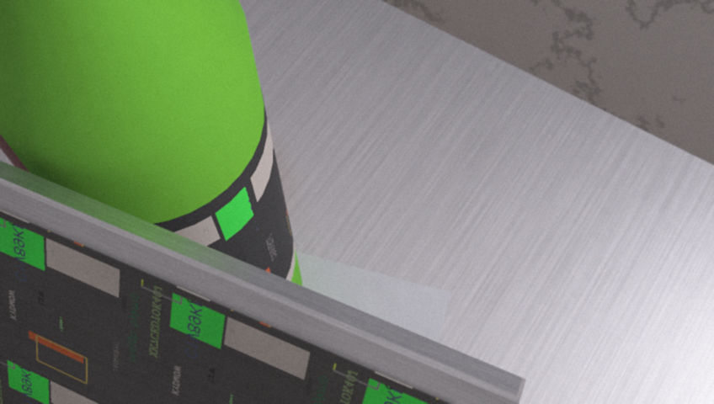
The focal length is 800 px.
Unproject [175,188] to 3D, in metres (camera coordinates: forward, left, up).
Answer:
(0.225, 0.051, 0.004)

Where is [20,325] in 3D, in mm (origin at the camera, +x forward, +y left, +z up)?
(222, 93, -34)

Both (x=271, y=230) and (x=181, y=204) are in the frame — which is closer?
(x=181, y=204)

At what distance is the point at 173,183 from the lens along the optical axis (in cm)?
22.3

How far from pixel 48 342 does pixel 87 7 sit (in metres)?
0.096

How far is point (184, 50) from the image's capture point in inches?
7.88

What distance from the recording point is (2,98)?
0.202m

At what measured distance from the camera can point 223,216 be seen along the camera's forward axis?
0.831ft

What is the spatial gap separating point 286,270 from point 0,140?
0.152 metres

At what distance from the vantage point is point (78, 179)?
0.214 meters

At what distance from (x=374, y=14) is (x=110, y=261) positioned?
0.306 m

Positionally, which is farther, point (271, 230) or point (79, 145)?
point (271, 230)

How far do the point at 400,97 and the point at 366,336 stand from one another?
0.277m

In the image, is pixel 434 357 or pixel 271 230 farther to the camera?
pixel 271 230

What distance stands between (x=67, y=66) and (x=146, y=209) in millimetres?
55

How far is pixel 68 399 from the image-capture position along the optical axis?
231 millimetres

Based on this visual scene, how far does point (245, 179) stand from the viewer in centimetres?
25.0

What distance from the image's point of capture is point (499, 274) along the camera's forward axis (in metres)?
0.390

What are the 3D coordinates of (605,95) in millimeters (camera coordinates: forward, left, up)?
(717, -223, 95)

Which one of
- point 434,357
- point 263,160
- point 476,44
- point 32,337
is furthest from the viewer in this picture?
point 476,44

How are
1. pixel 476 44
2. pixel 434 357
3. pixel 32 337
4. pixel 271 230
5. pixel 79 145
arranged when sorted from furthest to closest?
pixel 476 44 > pixel 271 230 > pixel 32 337 > pixel 79 145 > pixel 434 357

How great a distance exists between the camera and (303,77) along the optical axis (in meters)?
0.448

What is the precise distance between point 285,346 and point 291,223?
0.219 m
